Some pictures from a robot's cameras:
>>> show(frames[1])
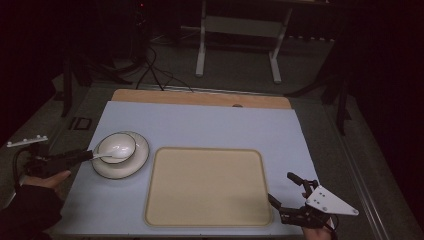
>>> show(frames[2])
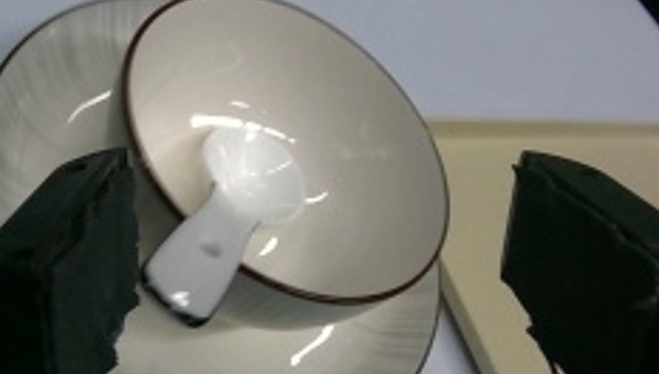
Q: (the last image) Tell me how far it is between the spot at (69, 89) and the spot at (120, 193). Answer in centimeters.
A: Just about 14.6 cm.
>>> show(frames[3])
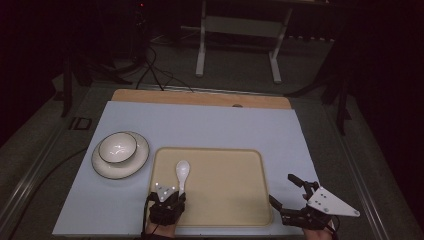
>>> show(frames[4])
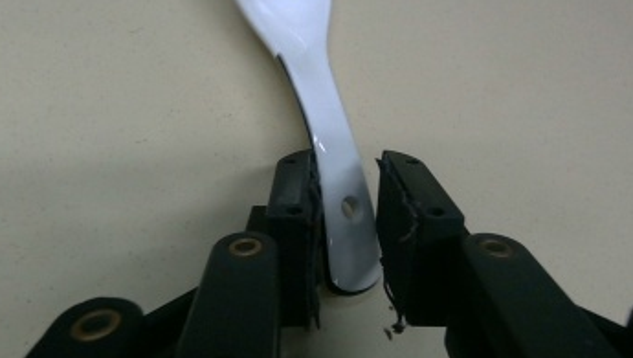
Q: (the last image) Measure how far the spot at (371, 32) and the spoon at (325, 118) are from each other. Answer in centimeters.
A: approx 7.1 cm
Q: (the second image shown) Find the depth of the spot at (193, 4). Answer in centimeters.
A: Somewhere near 19.5 cm.
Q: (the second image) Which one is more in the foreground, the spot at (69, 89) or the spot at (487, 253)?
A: That would be the spot at (69, 89).
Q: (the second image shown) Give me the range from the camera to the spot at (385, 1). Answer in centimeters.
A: Depth: 41.5 cm.
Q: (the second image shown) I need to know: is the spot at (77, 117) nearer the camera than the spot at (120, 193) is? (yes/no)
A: No
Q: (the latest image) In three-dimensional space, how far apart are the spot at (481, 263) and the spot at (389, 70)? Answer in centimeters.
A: approx 9.8 cm
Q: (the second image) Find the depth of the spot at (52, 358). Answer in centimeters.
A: It's roughly 6.7 cm from the lens.
